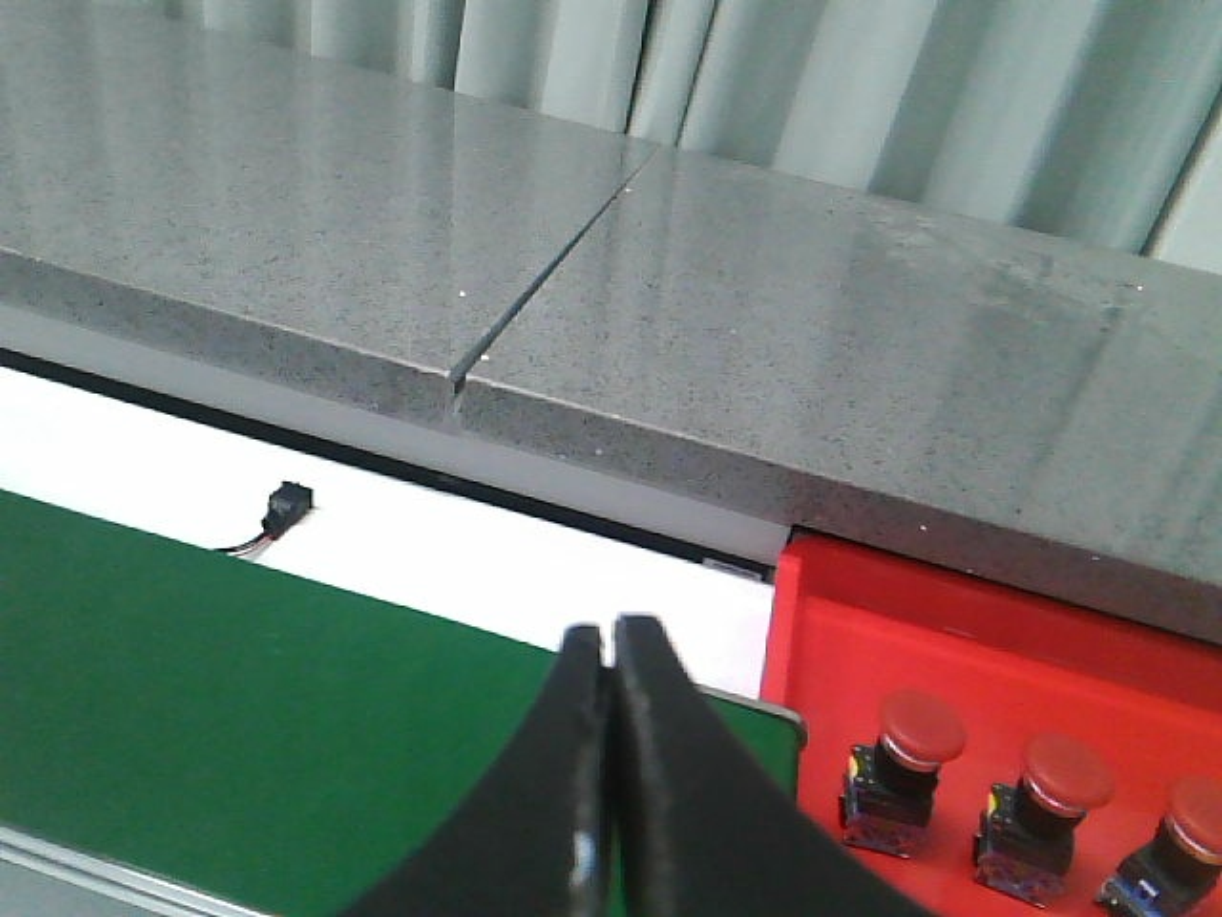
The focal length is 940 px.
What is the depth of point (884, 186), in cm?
111.1
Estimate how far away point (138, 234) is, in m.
0.655
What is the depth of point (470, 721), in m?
0.390
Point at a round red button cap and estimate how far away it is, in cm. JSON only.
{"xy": [923, 726], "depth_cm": 41.6}
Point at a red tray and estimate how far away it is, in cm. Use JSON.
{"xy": [867, 621], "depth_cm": 58.4}
